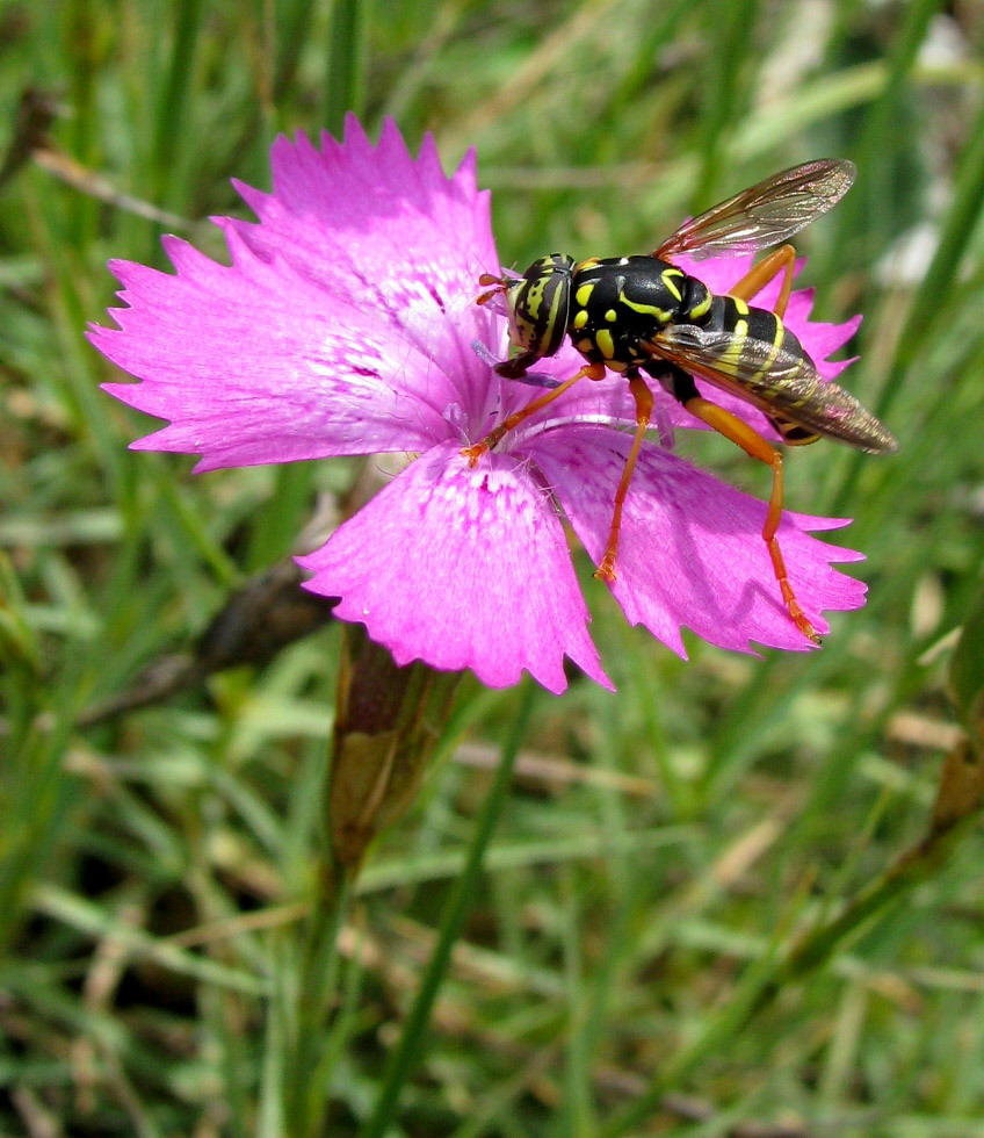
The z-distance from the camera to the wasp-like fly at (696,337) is 6.6 centimetres.
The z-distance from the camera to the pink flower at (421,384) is 7.0 centimetres.
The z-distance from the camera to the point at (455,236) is 7.5 centimetres.
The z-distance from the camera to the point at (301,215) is 7.1 centimetres.
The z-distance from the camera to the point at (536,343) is 6.7 centimetres.
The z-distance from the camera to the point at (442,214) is 7.5 centimetres.
